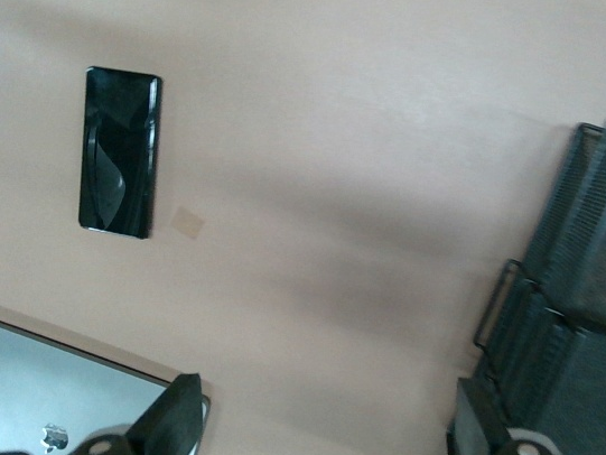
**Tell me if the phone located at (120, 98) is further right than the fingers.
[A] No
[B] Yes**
A

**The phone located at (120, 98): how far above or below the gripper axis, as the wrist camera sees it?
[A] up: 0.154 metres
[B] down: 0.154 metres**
A

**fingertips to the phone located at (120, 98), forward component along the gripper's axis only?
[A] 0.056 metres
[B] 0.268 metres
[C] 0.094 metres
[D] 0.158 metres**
B

